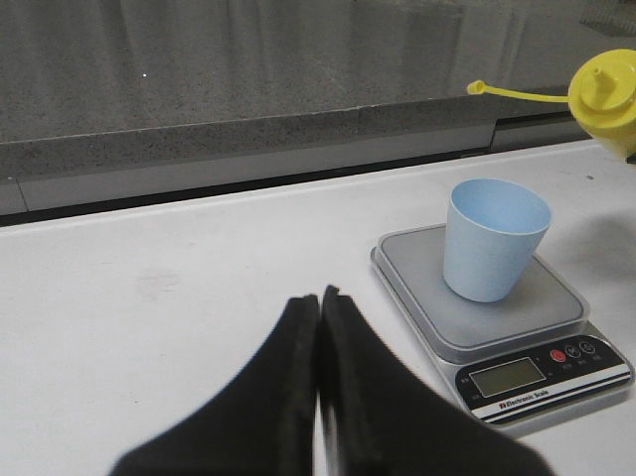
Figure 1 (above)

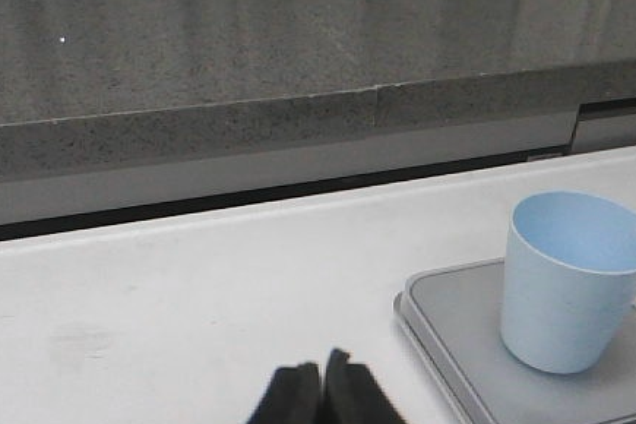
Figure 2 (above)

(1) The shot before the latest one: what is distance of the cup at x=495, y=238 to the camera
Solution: 35.4 cm
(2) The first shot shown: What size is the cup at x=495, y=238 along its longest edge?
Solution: 10.2 cm
